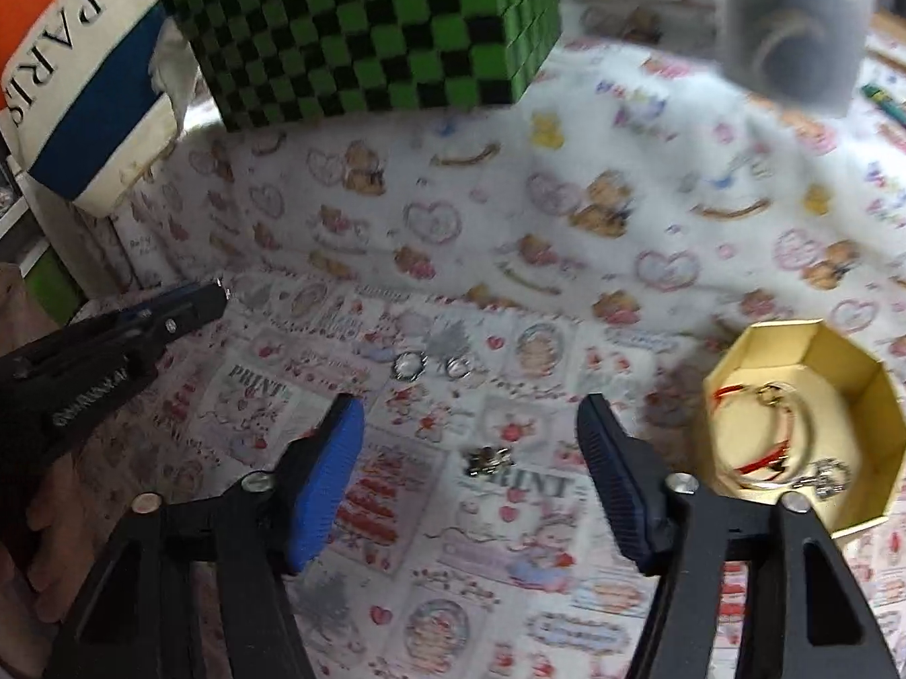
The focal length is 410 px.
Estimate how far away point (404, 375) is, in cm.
23.8
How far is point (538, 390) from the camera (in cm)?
21.9
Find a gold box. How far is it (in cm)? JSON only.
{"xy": [808, 432], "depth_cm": 15.8}
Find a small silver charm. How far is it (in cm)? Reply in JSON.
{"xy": [486, 460], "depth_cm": 19.5}
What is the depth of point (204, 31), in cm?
14.8
